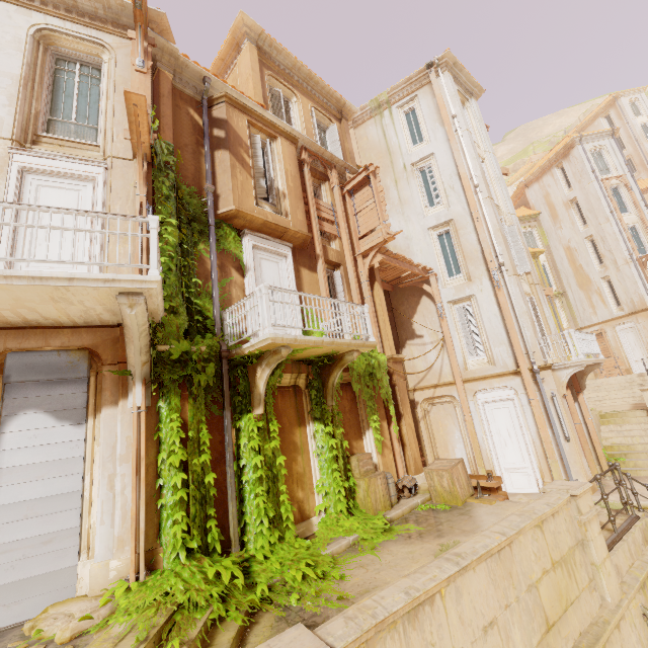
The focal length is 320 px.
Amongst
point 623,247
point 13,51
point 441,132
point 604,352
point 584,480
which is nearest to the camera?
point 13,51

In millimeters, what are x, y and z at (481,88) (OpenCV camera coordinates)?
(9028, -13498, 18578)

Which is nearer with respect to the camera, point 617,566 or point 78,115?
point 617,566

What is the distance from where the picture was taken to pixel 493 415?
13344 mm

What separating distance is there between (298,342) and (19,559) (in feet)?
18.5

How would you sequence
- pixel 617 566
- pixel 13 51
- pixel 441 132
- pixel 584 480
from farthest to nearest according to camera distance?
1. pixel 441 132
2. pixel 584 480
3. pixel 13 51
4. pixel 617 566

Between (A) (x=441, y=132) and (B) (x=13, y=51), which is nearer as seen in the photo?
(B) (x=13, y=51)

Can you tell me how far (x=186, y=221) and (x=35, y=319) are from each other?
385cm

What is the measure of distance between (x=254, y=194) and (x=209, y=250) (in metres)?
2.43

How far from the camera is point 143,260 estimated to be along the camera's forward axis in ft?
21.7

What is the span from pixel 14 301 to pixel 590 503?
943 cm

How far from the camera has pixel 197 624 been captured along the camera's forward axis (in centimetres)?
444

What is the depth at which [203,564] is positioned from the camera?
18.0 ft

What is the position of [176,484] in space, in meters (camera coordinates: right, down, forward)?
(-2.67, 2.91, 5.87)

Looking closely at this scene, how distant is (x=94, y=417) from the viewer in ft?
19.5

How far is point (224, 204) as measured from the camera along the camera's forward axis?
8.80 meters

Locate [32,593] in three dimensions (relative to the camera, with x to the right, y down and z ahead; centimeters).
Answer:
(-446, 414, 497)

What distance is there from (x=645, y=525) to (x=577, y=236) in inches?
1215

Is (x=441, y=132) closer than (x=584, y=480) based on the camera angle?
No

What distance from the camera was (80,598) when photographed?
493cm

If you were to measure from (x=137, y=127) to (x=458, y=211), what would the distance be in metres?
13.6

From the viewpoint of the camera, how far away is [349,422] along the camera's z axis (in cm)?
1005

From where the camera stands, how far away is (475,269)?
14594 millimetres
